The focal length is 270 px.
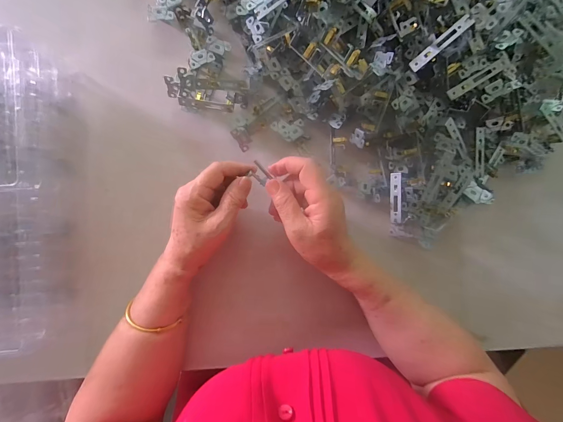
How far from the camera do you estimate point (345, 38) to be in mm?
359

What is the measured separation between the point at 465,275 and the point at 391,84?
31.3cm

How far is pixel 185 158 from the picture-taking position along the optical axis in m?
0.372

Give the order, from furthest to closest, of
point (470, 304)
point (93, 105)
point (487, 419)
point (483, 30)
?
point (470, 304) → point (93, 105) → point (483, 30) → point (487, 419)

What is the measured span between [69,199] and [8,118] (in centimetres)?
10.7

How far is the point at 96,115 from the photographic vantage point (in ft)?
1.171

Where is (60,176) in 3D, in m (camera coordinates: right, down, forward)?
(-0.273, -0.042, 0.330)

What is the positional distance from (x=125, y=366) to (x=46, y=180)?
231 millimetres

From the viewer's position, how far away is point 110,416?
0.288 metres

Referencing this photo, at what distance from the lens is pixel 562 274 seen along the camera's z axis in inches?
17.63

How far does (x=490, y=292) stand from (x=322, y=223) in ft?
0.988

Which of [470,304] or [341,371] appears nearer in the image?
[341,371]

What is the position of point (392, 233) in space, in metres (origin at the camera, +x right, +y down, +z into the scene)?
(0.157, 0.032, 0.378)

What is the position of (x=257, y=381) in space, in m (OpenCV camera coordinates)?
(-0.022, 0.157, 0.246)

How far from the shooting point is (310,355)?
10.61 inches

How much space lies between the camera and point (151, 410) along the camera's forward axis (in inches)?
12.09

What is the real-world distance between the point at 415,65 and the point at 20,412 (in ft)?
2.727

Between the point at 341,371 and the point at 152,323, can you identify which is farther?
the point at 152,323

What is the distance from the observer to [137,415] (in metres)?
0.299

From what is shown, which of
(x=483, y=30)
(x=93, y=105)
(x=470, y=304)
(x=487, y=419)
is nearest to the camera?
(x=487, y=419)

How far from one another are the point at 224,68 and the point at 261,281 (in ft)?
0.995

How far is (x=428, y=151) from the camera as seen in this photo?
0.358m

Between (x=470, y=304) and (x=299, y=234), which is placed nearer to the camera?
(x=299, y=234)
